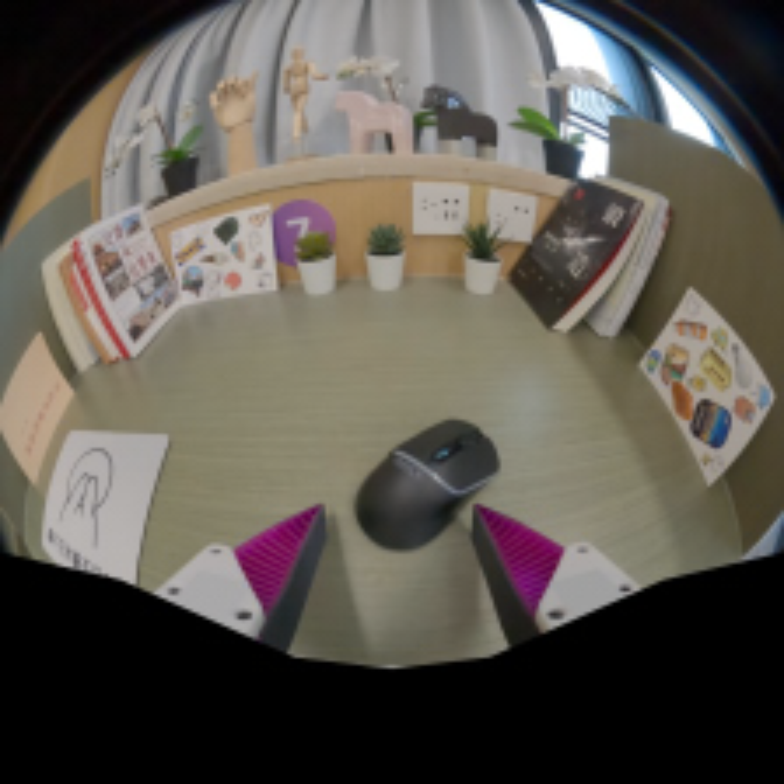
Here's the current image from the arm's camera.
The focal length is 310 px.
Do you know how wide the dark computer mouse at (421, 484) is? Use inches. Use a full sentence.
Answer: The width of the dark computer mouse at (421, 484) is 2.2 in.
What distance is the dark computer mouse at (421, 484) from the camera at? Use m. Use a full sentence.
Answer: The camera is separated from the dark computer mouse at (421, 484) by 0.178 m.
